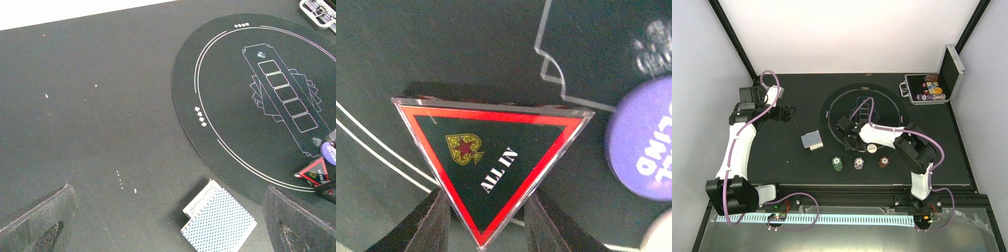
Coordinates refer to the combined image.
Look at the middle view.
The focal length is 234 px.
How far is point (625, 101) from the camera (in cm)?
8.4
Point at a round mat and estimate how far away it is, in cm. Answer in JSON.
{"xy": [382, 46], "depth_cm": 8.4}
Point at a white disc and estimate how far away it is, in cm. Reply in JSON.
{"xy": [658, 239], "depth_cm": 9.6}
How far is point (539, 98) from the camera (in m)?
0.09
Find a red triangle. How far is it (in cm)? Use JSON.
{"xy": [492, 158], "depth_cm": 7.9}
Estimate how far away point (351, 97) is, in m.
0.09
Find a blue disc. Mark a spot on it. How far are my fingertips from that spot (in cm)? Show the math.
Where the fingertips would meet: pixel (487, 198), depth ≈ 9.6 cm
Blue disc: pixel (643, 141), depth ≈ 8.4 cm
Forward = object depth − fingertip depth = 8.4 − 9.6 = -1.2 cm
Right of the fingertips ≈ 5.7 cm
Down from the fingertips ≈ -2.5 cm
Straight-line distance = √(forward² + right² + down²) = √((-1.2)² + 5.7² + (-2.5)²) = 6.3 cm
